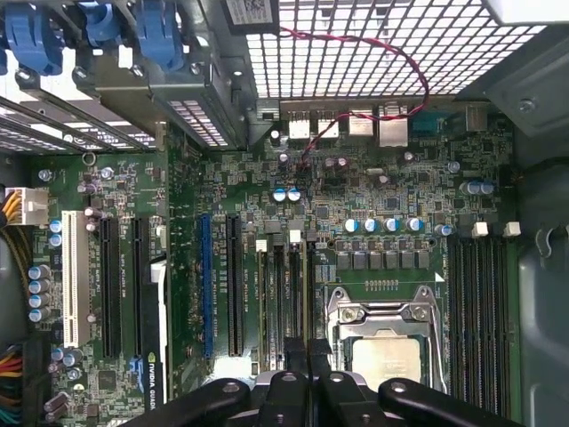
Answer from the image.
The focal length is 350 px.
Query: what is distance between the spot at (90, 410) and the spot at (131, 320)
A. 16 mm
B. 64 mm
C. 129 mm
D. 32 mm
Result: B
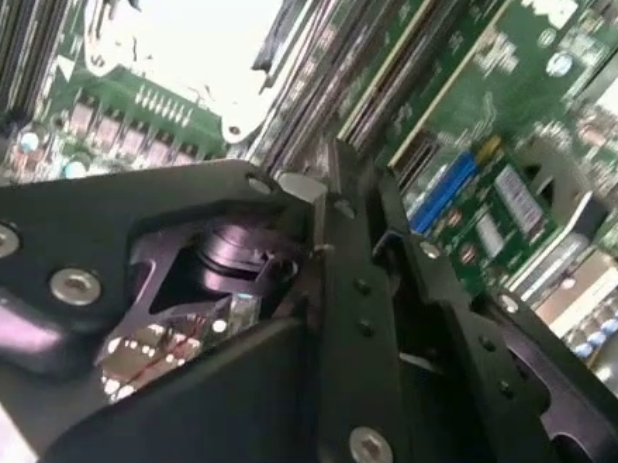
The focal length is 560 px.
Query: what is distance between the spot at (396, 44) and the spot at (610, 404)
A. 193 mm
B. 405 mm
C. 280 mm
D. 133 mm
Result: D
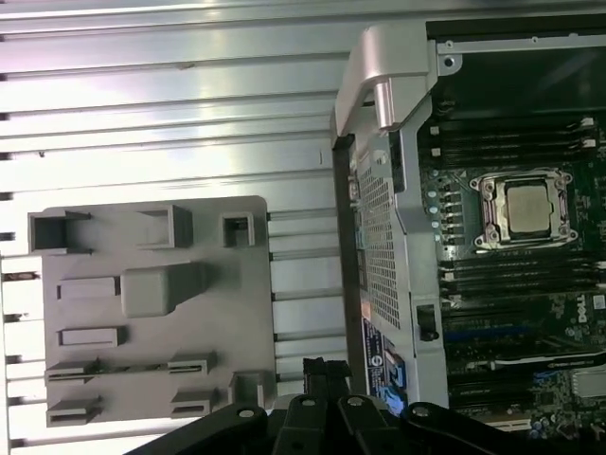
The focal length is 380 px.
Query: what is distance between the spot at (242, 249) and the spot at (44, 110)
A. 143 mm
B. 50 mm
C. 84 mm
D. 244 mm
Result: D
